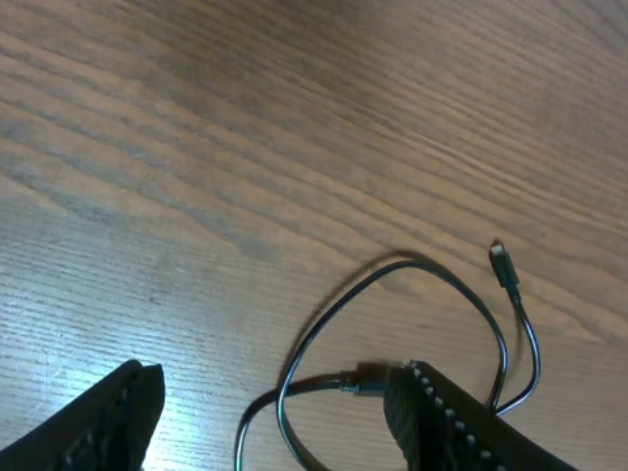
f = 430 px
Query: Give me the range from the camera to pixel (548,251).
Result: Approximately 0.303 m.
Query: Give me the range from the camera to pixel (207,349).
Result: Approximately 0.229 m.
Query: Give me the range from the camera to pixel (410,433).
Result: Approximately 0.096 m.
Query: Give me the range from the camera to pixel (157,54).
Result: Approximately 0.197 m.
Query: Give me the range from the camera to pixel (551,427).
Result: Approximately 0.333 m.
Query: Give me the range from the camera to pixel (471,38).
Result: Approximately 0.255 m.
